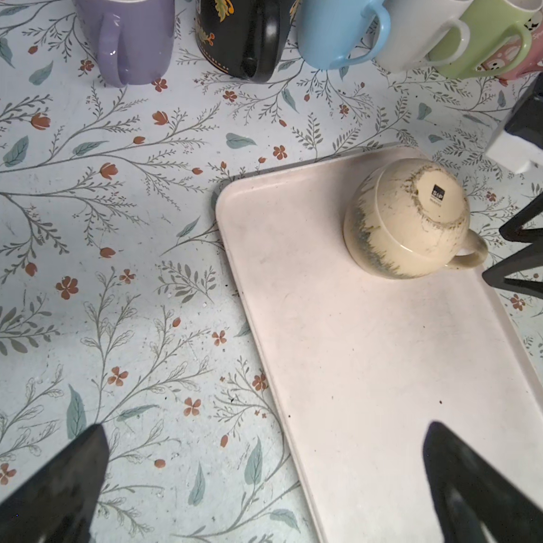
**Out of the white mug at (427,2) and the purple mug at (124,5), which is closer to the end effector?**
Should be the purple mug.

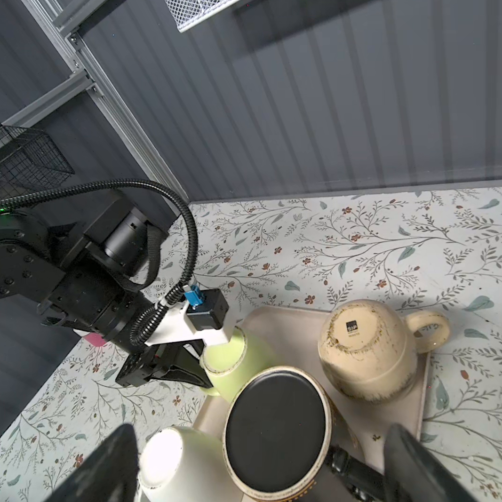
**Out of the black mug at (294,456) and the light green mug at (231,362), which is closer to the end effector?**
Should be the black mug.

